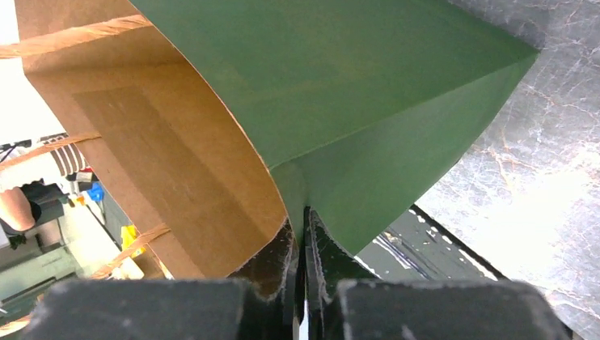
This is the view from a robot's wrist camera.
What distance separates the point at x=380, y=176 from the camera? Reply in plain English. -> 16.4 cm, roughly.
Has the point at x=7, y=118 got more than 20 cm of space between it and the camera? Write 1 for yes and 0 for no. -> 1
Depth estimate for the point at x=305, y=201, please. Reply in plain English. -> 12.4 cm, roughly.
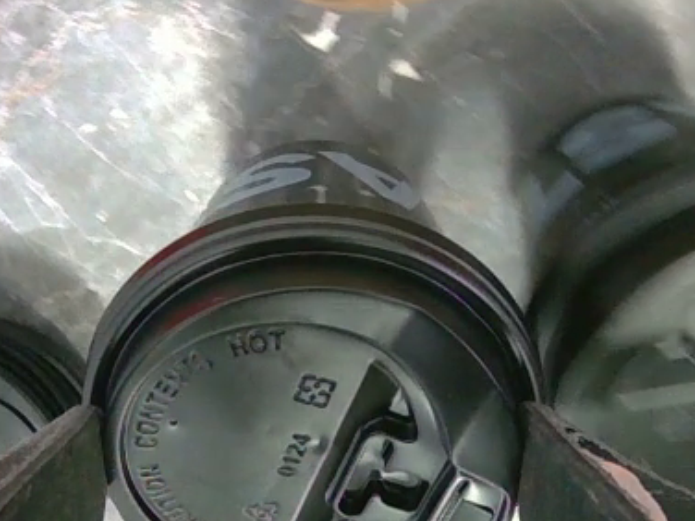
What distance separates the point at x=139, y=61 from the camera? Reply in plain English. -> 23.2 cm, roughly.
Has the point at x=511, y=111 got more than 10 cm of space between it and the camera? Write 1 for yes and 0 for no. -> 1
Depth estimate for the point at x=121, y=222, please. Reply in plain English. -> 25.6 cm, roughly.
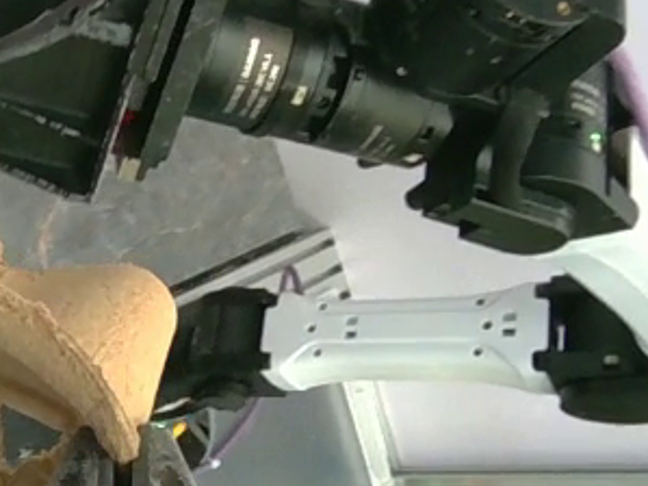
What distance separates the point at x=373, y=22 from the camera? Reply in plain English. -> 34.5 cm, roughly.
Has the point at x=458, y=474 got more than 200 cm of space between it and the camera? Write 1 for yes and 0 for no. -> 0
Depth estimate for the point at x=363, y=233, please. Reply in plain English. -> 102.1 cm, roughly.
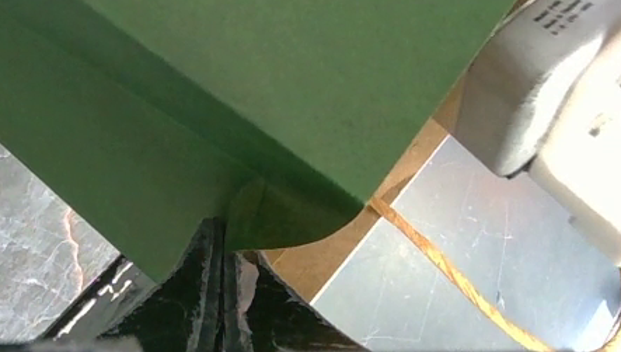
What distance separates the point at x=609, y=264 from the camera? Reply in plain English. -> 73.9 cm, roughly.
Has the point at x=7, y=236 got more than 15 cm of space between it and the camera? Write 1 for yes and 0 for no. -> 1
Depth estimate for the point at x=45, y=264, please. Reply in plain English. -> 30.6 cm, roughly.
